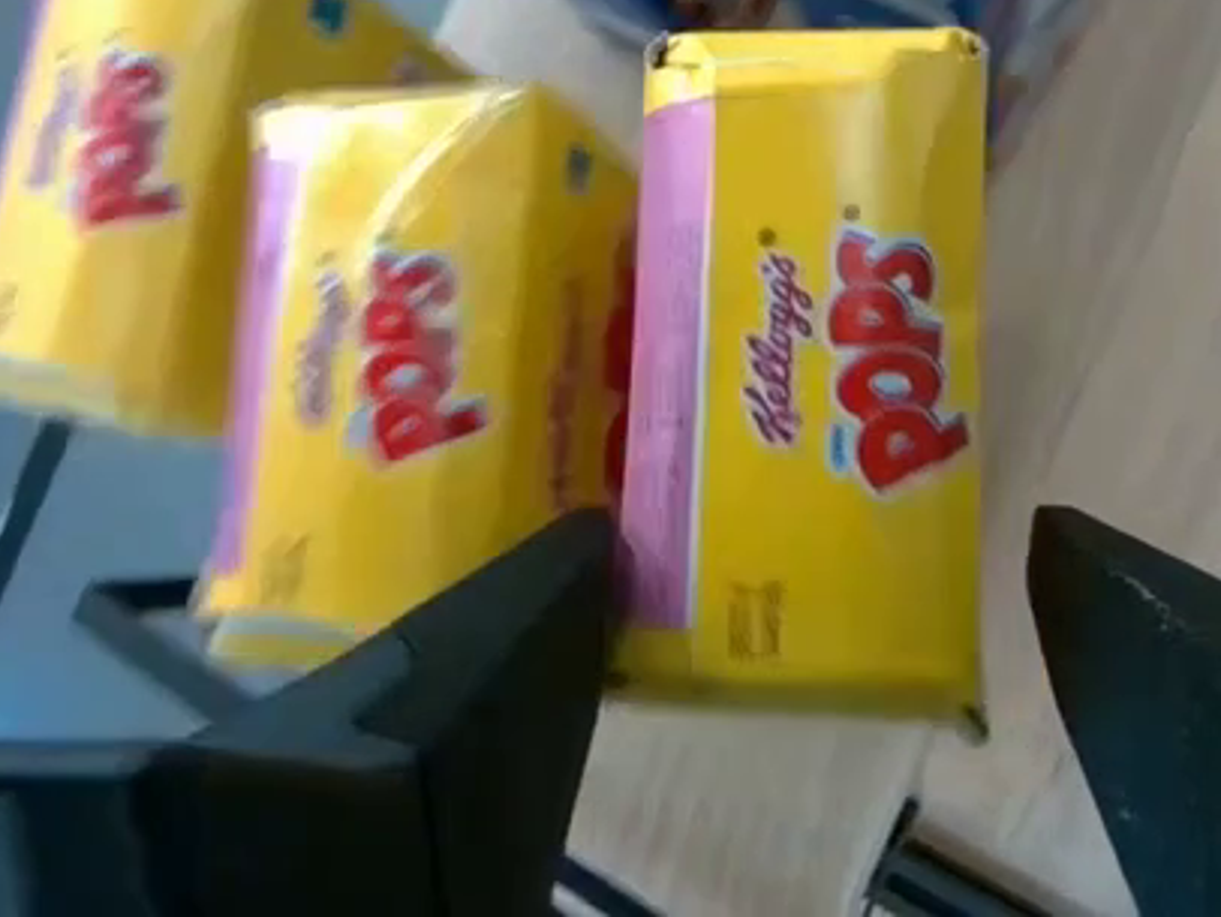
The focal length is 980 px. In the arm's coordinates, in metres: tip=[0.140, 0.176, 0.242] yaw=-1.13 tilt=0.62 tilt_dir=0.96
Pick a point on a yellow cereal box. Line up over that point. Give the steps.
Yellow cereal box: pixel (813, 377)
Where the gripper would land: (836, 553)
Offset right in the image ≈ 0.002 m
Offset up in the image ≈ 0.017 m
Image right, in the arm's axes = (cos(yaw), sin(yaw)) = (cos(-1.13), sin(-1.13)) = (0.427, -0.904)
Image up, in the arm's axes = (-sin(yaw), cos(yaw)) = (0.904, 0.427)
Move = offset right × image right + offset up × image up = 0.002 × (0.427, -0.904) + 0.017 × (0.904, 0.427) = (0.016, 0.005) m
New position = tip + move = (0.140, 0.176) + (0.016, 0.005) = (0.156, 0.181) m
Distance to move = √(0.016² + 0.005²) = 0.017 m
Lined up to begin with (within 0.02 m)? 0.017 < 0.02, so yes
